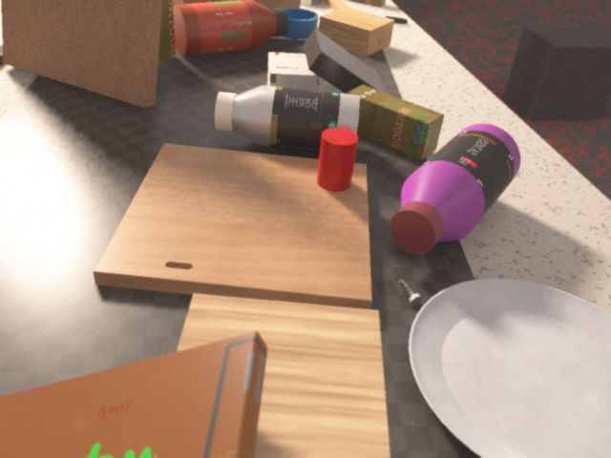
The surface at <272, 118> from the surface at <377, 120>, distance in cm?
10

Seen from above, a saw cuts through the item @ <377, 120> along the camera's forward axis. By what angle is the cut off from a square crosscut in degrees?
38

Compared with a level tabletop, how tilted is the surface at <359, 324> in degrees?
0

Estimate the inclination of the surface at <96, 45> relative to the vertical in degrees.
13

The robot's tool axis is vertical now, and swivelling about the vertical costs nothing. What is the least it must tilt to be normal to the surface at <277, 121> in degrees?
72

